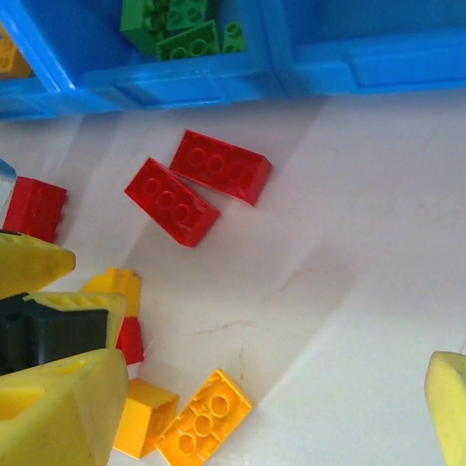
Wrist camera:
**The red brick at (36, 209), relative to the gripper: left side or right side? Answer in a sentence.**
The lateral correction needed for the red brick at (36, 209) is to the left.

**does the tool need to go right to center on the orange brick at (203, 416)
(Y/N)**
N

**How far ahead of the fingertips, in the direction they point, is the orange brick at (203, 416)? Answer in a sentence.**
Ignoring sideways offset, the orange brick at (203, 416) is ahead of the fingertips along the approach axis by 3.5 inches.

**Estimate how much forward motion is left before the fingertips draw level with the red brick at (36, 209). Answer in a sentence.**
Along the gripper's pointing direction, the red brick at (36, 209) lies ahead of the fingertips by 7.8 inches.

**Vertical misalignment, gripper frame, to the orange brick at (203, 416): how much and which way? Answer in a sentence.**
The TCP, moving up or down in the tool frame to center on the orange brick at (203, 416), needs to go 5.2 inches down.

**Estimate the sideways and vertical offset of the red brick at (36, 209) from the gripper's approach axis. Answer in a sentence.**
To line the gripper up with the red brick at (36, 209) in its own frame, it should move 7.3 inches left and 1.7 inches down.

